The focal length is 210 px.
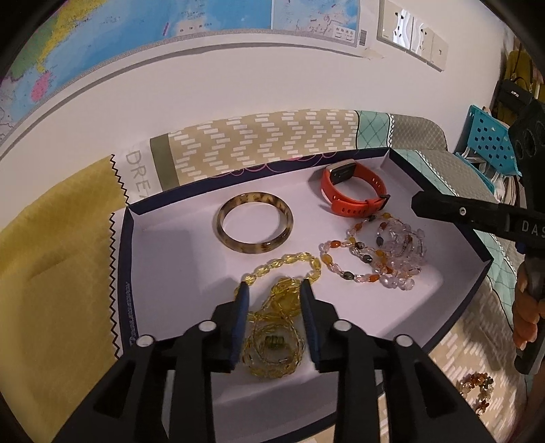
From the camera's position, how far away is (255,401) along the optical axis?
93 mm

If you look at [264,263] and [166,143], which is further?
[166,143]

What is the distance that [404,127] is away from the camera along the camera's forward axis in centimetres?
31.6

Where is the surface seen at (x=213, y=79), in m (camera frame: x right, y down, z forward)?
(-0.068, -0.176, 0.181)

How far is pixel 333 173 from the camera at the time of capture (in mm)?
190

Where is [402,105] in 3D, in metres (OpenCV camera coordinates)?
(0.262, -0.262, 0.301)

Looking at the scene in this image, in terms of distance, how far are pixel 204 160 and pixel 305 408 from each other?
0.255 metres

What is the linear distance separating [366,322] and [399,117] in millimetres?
385

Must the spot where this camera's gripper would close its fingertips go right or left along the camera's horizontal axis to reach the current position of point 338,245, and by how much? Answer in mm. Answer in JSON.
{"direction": "right", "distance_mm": 52}

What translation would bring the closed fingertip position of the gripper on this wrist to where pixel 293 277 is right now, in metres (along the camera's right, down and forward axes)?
(0.014, -0.006, 0.012)

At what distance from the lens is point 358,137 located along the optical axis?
0.295 m

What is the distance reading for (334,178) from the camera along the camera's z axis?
0.641 feet

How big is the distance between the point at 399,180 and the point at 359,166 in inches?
2.69

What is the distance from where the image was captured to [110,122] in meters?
0.157

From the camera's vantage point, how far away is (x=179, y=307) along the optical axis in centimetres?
12.7

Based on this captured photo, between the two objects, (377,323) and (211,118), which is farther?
(211,118)

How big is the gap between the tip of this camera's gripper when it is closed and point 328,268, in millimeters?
46

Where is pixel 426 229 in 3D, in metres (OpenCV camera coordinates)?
(0.161, -0.006, 0.177)

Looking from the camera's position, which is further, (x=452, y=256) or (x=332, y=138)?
(x=332, y=138)

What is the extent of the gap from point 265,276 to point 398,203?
16.8 cm

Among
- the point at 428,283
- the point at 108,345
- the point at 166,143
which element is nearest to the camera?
the point at 108,345

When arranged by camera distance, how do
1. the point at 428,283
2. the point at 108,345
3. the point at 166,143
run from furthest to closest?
the point at 166,143 > the point at 428,283 > the point at 108,345

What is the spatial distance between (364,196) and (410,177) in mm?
77

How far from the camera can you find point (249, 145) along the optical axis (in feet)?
0.788

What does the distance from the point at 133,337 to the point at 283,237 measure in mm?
126

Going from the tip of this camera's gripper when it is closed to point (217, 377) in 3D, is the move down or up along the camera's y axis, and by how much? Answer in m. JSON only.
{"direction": "down", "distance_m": 0.050}

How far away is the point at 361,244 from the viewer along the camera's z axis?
16.0 cm
